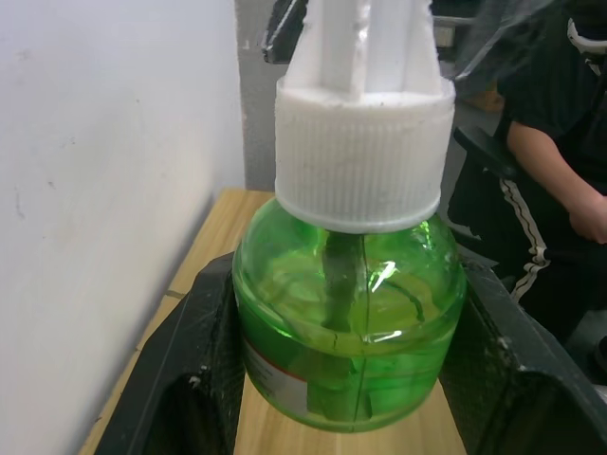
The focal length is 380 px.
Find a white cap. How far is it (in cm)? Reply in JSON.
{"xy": [365, 99], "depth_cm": 5.3}
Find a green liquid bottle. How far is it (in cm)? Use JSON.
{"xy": [313, 355], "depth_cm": 6.1}
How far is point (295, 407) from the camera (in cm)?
7.0
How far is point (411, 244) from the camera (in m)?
0.062
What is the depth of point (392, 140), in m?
0.053
